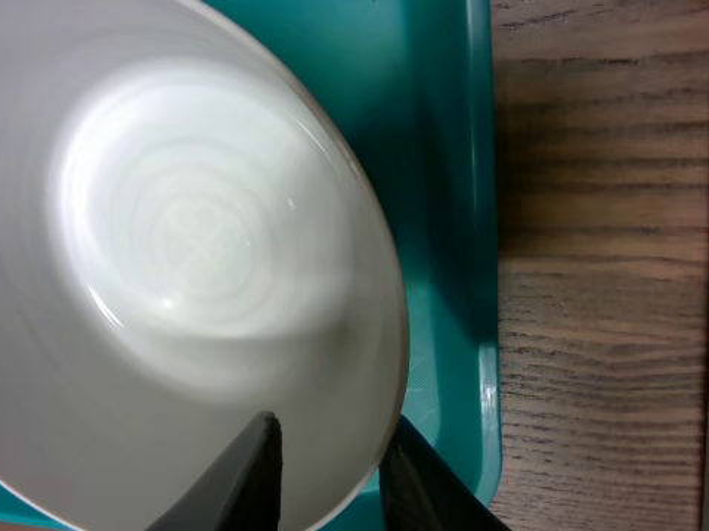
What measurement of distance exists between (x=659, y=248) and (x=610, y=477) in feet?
0.213

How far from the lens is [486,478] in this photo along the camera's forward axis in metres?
0.120

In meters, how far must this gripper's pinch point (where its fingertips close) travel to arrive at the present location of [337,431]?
0.016

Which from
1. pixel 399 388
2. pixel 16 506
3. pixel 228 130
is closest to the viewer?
pixel 399 388

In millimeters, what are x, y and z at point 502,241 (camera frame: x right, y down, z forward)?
(35, -6, 116)

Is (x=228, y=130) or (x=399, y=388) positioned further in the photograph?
(x=228, y=130)

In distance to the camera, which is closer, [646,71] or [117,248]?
[646,71]

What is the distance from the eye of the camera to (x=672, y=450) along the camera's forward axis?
0.126 meters

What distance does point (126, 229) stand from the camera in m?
0.124

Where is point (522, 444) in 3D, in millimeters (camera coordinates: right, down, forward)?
(46, 49, 134)

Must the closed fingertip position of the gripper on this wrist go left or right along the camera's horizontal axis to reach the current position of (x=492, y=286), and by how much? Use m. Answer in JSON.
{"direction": "right", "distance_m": 0.036}

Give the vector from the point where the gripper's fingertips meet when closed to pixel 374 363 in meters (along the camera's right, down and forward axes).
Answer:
(0.010, -0.012, 0.015)

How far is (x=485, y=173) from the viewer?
9.9 centimetres

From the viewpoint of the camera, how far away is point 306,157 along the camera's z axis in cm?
11.1

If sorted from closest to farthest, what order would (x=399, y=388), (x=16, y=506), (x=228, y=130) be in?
(x=399, y=388), (x=228, y=130), (x=16, y=506)

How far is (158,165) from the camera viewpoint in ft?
0.383

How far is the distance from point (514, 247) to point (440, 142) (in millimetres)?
32

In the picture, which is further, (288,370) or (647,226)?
(288,370)

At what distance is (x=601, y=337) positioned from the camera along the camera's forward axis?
0.119 m

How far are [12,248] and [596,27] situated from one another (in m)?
0.141

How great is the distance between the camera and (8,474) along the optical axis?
0.107 metres

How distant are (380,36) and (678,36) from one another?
58mm

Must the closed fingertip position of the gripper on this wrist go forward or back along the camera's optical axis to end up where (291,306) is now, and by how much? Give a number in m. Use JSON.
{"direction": "forward", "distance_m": 0.031}

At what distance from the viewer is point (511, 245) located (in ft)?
0.381

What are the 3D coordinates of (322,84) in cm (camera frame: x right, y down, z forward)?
(-0.7, -4.1, 10.9)

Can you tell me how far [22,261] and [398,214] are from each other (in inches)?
3.73
